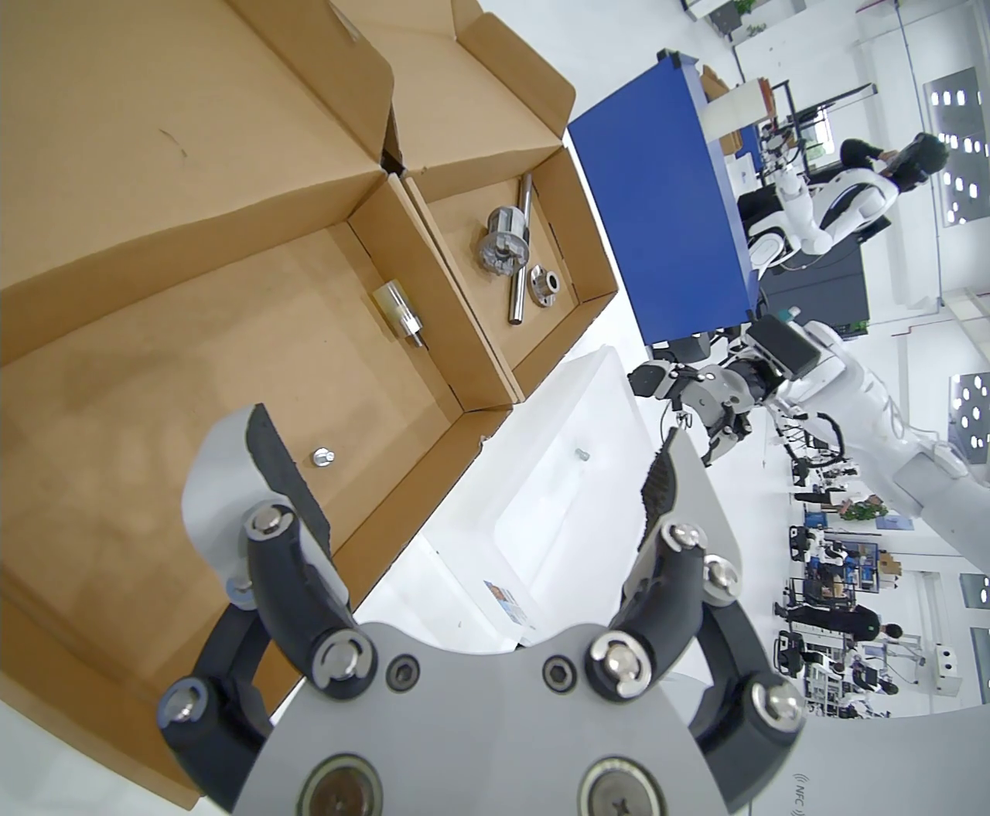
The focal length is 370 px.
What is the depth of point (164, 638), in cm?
19.0
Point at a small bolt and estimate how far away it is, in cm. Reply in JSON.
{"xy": [322, 457], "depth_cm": 25.9}
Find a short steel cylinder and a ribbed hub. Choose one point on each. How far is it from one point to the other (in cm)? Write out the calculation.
Short steel cylinder: at (397, 311), depth ≈ 31.0 cm
Ribbed hub: at (500, 243), depth ≈ 39.7 cm
Difference across the image ≈ 13.4 cm
Depth difference = 39.7 - 31.0 = 8.7 cm
Total distance = sqrt(difference across the image^2 + depth difference^2) = sqrt(13.4^2 + 8.7^2) = 16.0 cm
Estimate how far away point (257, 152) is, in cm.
20.7
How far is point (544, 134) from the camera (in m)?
0.448
